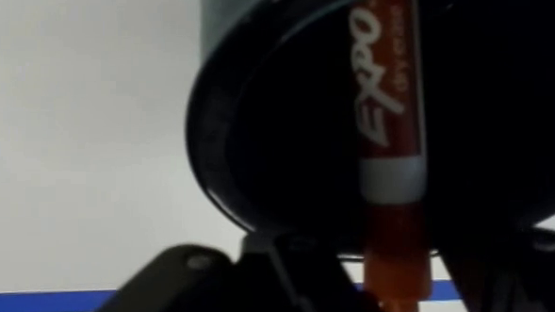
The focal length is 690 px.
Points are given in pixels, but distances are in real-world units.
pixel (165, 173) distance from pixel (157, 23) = 8.2 cm
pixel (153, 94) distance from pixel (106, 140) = 3.3 cm
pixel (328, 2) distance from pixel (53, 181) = 20.0 cm
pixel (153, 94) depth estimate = 25.7 cm
